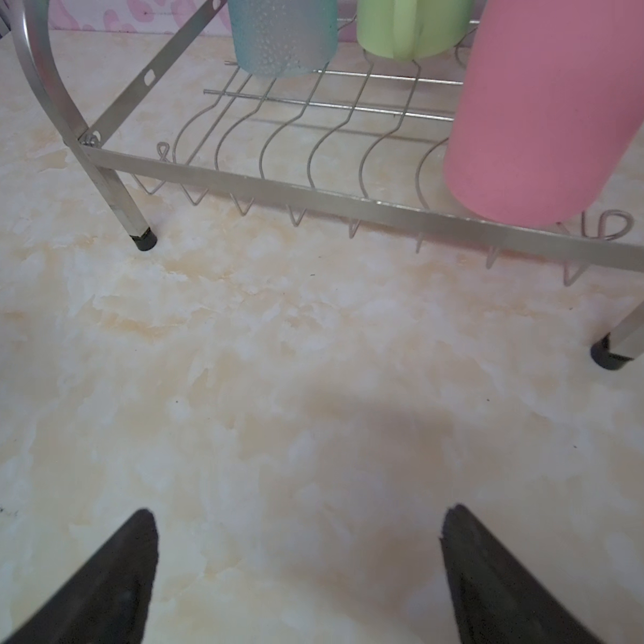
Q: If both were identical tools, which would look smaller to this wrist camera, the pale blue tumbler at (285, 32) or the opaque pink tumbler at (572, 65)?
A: the pale blue tumbler
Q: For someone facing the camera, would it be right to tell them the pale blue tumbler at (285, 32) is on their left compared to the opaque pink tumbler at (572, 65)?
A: no
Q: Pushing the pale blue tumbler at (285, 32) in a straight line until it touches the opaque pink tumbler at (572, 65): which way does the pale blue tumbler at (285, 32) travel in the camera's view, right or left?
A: right
